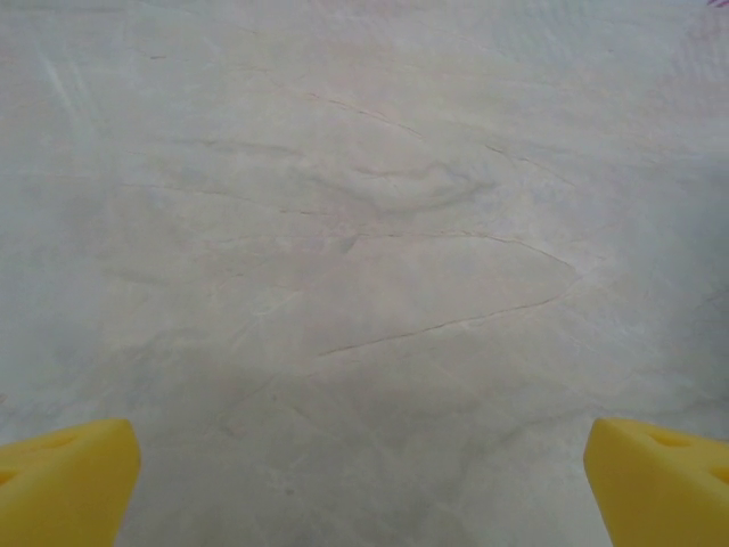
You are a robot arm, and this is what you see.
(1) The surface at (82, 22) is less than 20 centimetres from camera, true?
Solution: No
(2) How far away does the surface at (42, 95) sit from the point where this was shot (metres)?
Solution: 0.239 metres
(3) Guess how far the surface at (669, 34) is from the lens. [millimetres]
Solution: 332 millimetres
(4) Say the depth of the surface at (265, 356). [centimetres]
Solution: 16.3 centimetres
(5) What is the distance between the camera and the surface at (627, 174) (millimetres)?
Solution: 236 millimetres
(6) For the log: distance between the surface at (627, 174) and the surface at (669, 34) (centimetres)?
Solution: 18.3 centimetres
